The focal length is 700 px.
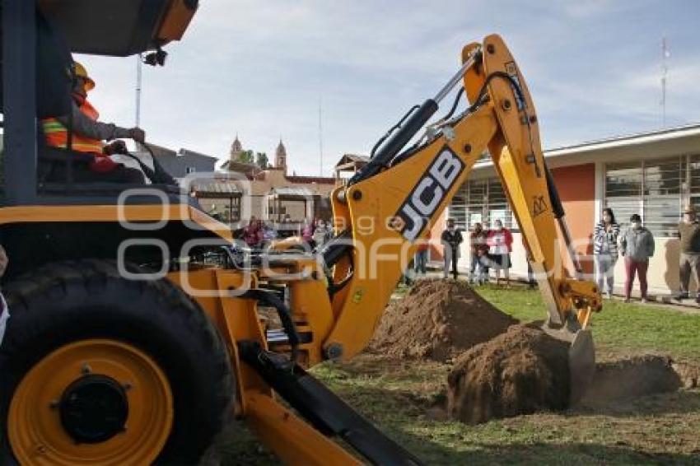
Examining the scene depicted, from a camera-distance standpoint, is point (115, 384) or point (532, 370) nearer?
point (115, 384)

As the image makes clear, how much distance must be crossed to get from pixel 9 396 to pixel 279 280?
5.46ft

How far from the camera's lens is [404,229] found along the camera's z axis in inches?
182

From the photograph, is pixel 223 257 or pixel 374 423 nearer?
pixel 223 257

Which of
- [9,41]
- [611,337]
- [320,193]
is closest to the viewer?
[9,41]

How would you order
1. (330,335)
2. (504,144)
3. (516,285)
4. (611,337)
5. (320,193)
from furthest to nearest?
(320,193), (516,285), (611,337), (504,144), (330,335)

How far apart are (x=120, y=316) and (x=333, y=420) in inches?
51.7

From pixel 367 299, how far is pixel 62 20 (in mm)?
2382

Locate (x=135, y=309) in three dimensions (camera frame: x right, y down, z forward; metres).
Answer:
(-1.00, 0.36, 3.29)

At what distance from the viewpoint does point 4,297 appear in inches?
125

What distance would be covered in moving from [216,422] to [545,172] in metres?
3.28

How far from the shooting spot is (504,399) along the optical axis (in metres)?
5.71

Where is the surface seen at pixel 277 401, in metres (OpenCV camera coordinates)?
(-0.45, 1.03, 4.31)

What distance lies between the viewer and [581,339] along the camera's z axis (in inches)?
230

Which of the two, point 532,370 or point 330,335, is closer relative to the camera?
point 330,335

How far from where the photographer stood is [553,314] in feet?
18.9

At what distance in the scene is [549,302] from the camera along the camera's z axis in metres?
5.63

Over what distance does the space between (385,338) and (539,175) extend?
3993 mm

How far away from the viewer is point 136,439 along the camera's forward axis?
3.38 meters

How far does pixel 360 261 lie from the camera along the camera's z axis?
4512mm

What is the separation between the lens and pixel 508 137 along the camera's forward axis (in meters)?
5.16

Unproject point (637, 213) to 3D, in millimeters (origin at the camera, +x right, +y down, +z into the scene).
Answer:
(6080, -409, 14836)

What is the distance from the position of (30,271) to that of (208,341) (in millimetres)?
913
